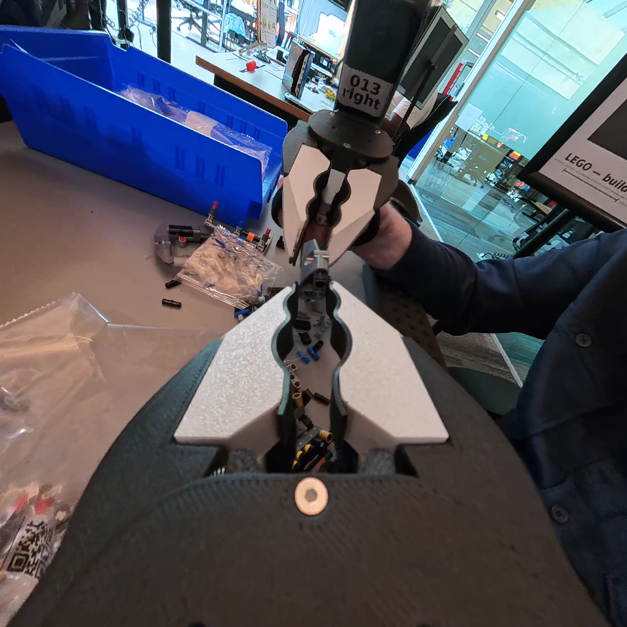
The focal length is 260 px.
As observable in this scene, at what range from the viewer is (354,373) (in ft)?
0.26

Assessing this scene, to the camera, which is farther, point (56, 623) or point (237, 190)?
point (237, 190)

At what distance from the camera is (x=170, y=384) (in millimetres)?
76

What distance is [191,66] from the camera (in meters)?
3.11

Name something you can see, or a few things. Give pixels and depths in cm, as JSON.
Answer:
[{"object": "blue bin", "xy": [135, 135], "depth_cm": 29.1}, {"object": "table", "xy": [67, 237], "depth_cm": 25.6}]

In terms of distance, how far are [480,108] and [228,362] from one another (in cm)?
495.4

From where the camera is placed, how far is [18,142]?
0.32 meters

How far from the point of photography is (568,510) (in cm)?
23.8

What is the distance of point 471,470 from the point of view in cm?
5.7

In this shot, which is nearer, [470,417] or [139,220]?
[470,417]

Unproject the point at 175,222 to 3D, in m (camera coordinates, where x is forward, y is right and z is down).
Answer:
(0.331, -0.174, -0.114)

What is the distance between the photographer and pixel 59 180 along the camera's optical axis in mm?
301

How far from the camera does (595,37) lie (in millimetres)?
2811

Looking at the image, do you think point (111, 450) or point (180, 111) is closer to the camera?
point (111, 450)

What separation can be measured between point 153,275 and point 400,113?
5.904 ft

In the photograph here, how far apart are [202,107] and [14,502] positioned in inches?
20.72

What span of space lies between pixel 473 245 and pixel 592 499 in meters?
3.49

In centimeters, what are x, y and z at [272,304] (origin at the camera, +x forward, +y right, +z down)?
(11.3, -1.8, -0.4)
